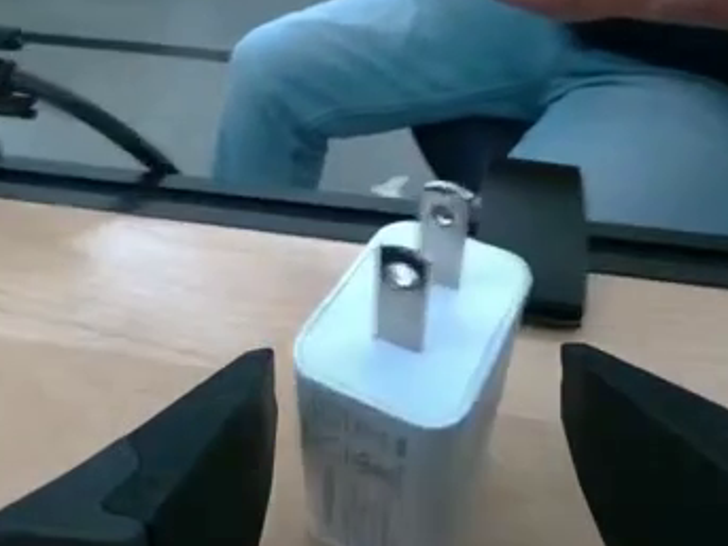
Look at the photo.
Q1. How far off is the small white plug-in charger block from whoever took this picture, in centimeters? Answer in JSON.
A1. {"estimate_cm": 8.5}

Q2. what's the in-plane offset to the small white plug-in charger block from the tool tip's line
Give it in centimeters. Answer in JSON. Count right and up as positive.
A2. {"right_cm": -0.3, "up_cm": 1.6}

